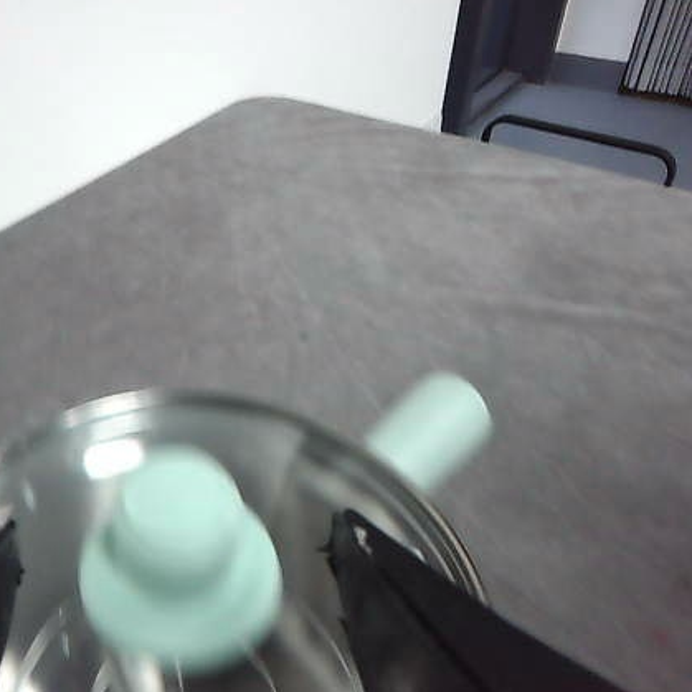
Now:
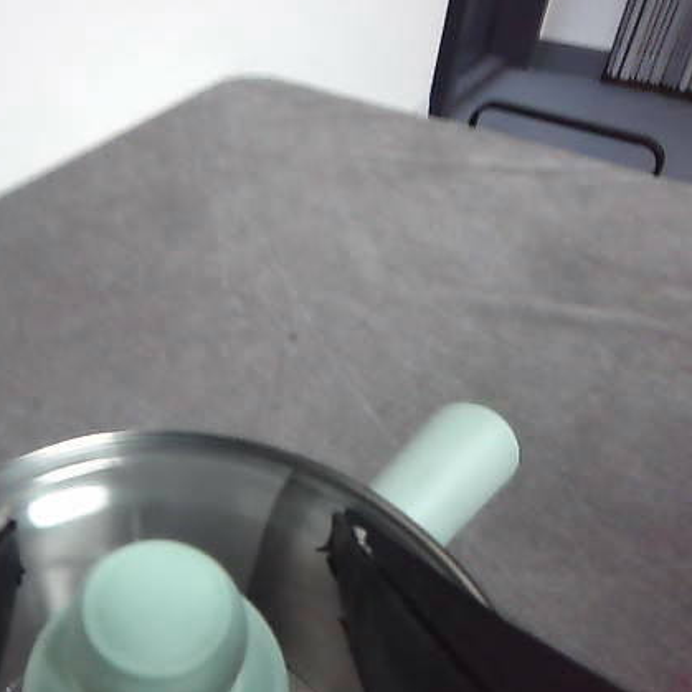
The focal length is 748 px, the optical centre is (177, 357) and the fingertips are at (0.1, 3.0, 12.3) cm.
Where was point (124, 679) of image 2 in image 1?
[155, 551]
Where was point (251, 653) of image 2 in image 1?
[250, 545]
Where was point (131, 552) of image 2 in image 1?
[158, 463]
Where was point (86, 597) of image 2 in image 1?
[127, 493]
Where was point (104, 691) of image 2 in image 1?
[141, 562]
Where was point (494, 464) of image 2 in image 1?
[468, 425]
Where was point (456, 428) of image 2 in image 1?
[433, 394]
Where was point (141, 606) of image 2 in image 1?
[167, 500]
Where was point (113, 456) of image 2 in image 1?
[142, 418]
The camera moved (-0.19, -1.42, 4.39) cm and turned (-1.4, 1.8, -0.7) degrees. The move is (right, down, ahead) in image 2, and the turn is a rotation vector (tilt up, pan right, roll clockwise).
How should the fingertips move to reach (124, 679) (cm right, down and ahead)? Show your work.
In image 1: (155, 551)
Lens distortion: small
Without the rotation = (155, 551) rotated by (1.4, -1.8, 0.7) degrees = (129, 531)
Shift in y = 531 - 679 = -148 px
Pixels from centre = 531 - 357 = 174 px
Depth = (focal length × move down - pixels from centre × move ahead) / shift = (748 × (-1.42) - 174 × 4.39) / (-148) = (-1062.16 - 763.86) / (-148) = -1826.02 / (-148) = 12.3 cm
Right of the camera = (x - centre x) × depth / focal length = (124 - 177) × 12.3 / 748 = -0.9 cm
Down from the camera = (y - centre y) × depth / focal length = (679 - 357) × 12.3 / 748 = 5.3 cm
Offset = (right, down, depth) - fingertips = (-0.9, 5.3, 12.3) - (0.1, 3.0, 12.3) = (-1.0, 2.3, 0.0) cm
Between the fingers? no
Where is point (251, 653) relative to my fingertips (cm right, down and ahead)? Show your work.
In image 1: (250, 545)
Lens distortion: small
Without the rotation = (250, 545) rotated by (1.4, -1.8, 0.7) degrees = (224, 526)
Shift in y = 526 - 653 = -127 px
Pixels from centre = 526 - 357 = 169 px
Depth = (focal length × move down - pixels from centre × move ahead) / shift = (748 × (-1.42) - 169 × 4.39) / (-127) = (-1062.16 - 741.91) / (-127) = -1804.07 / (-127) = 14.2 cm
Right of the camera = (x - centre x) × depth / focal length = (251 - 177) × 14.2 / 748 = 1.4 cm
Down from the camera = (y - centre y) × depth / focal length = (653 - 357) × 14.2 / 748 = 5.6 cm
Offset = (right, down, depth) - fingertips = (1.4, 5.6, 14.2) - (0.1, 3.0, 12.3) = (1.3, 2.6, 1.9) cm
Between the fingers? no
